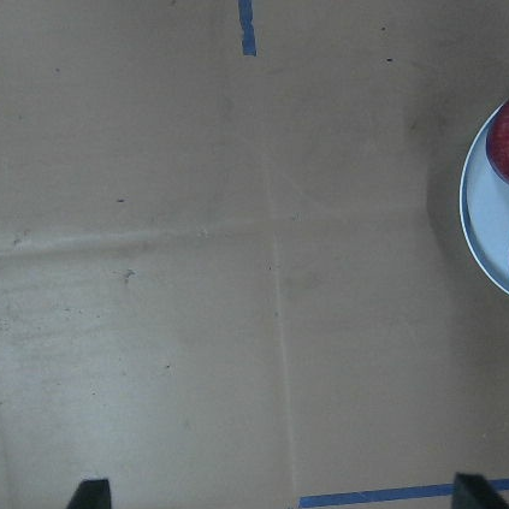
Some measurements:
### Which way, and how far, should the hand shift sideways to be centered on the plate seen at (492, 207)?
right: 18.7 cm

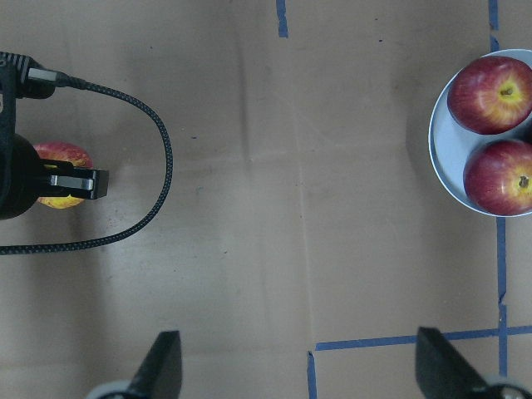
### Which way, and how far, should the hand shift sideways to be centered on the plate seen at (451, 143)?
right: 19.5 cm

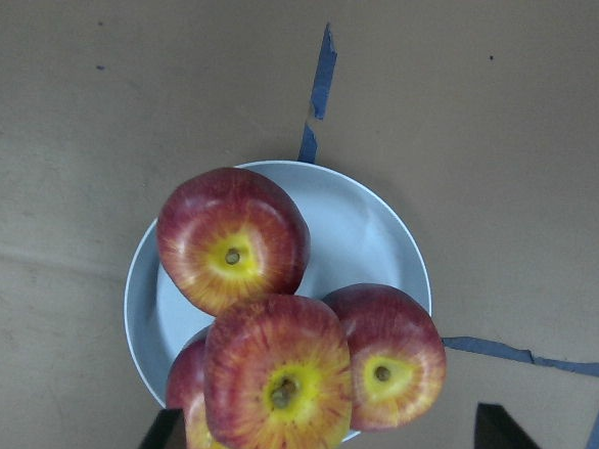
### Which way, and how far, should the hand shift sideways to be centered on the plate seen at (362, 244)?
right: 3.0 cm

